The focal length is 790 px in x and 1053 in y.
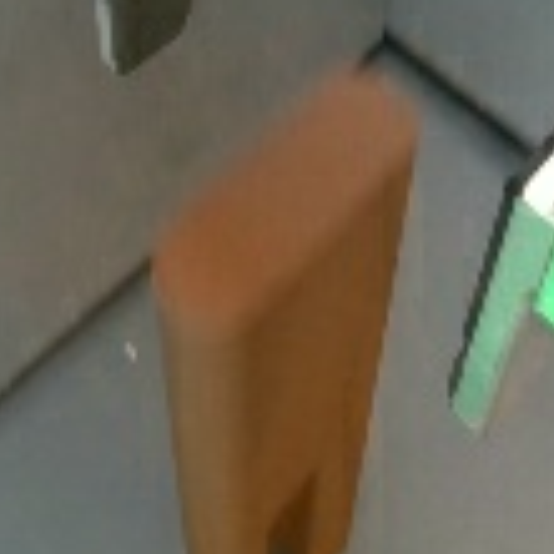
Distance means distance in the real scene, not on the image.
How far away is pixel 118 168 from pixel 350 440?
0.149 meters

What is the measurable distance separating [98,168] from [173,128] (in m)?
0.037

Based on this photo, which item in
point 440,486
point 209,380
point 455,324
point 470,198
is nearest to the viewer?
point 209,380

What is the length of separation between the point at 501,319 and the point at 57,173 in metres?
0.231

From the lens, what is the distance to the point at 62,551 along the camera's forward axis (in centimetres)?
27.9

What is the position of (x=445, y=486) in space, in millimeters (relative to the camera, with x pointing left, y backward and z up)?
(-63, -297, -59)

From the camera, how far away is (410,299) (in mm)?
339

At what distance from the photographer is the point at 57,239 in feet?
1.028

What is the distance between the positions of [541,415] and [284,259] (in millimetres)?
197

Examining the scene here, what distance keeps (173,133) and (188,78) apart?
0.064 feet

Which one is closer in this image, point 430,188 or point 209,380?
point 209,380

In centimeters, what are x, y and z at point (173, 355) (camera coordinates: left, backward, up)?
(2.0, -15.4, -1.2)

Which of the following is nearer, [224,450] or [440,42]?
[224,450]

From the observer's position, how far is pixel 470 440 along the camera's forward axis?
0.307 m

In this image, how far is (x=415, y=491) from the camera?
29.6 cm

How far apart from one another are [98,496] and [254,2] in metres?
0.180

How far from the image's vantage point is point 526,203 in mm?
105

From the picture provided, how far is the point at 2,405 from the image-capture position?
30.7cm

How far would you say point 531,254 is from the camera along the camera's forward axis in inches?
4.28

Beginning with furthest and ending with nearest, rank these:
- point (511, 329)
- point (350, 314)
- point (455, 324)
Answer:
point (455, 324)
point (350, 314)
point (511, 329)

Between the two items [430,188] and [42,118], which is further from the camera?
[430,188]

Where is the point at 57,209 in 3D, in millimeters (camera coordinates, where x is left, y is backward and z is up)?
(87, -313, 20)

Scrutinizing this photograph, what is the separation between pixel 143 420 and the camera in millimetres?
306
